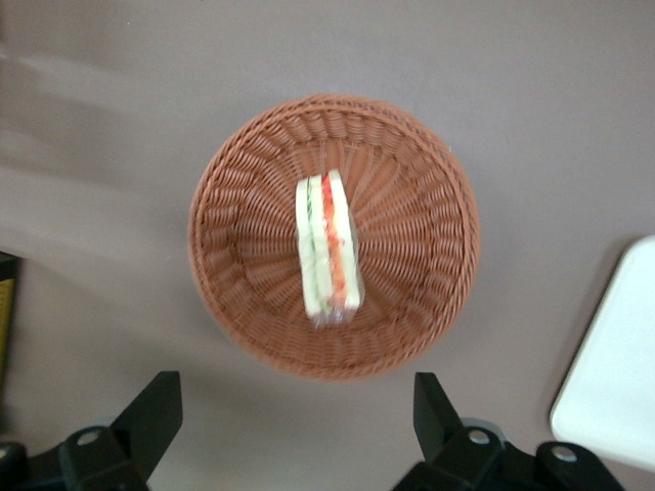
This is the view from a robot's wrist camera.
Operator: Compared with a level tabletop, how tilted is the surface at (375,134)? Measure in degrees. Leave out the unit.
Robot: 58
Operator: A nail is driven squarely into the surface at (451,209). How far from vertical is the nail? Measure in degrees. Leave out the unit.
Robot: 65
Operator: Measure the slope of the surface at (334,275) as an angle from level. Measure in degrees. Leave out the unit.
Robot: 38
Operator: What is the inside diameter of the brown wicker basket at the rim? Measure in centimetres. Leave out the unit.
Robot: 27.5
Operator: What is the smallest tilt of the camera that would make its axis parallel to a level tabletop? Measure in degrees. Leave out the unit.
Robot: 79
